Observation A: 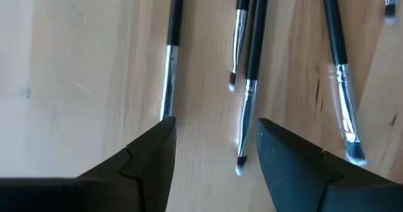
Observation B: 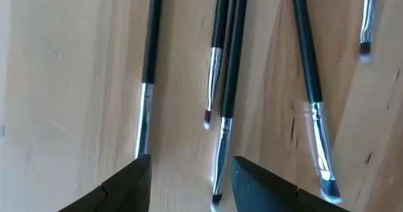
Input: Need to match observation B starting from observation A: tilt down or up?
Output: Up
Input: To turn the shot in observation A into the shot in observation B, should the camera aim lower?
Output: No
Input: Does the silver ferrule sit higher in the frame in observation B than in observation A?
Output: No
